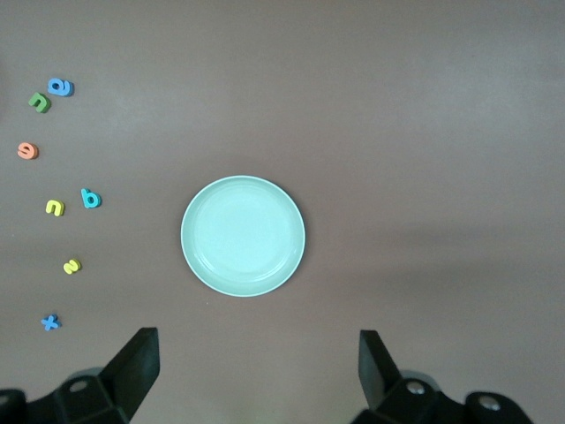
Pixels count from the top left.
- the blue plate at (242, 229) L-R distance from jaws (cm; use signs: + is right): -6
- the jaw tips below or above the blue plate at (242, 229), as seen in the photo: below
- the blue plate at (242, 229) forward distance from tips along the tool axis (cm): 40
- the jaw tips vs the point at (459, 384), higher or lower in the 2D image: higher
